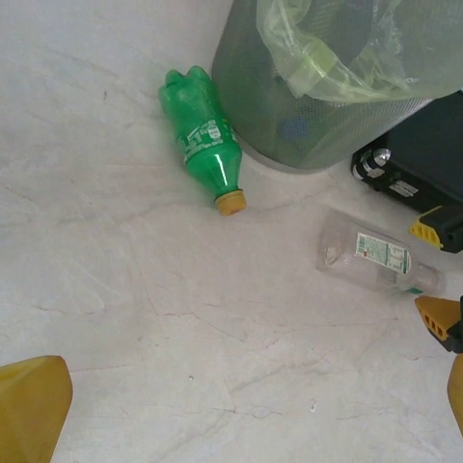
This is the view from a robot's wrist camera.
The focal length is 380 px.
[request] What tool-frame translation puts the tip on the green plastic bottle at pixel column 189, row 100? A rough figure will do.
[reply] Left 0.07 meters; up 0.02 meters; forward 0.34 meters.
